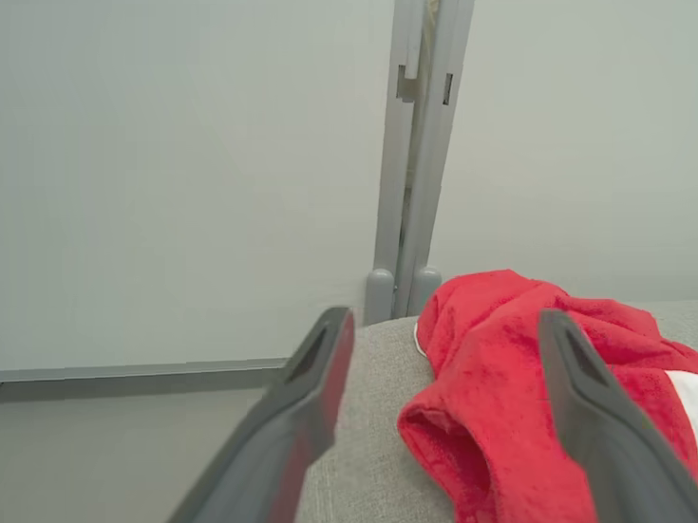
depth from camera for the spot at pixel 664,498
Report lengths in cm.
Around 5.5 cm.
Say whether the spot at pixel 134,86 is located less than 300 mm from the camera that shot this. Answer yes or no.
No.
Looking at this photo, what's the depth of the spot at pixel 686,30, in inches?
Depth: 20.6 in.
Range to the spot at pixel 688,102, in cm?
Around 57.0 cm.
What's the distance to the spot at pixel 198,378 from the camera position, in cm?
Maybe 79.3 cm.
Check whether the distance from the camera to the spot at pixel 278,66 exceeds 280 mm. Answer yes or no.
Yes.
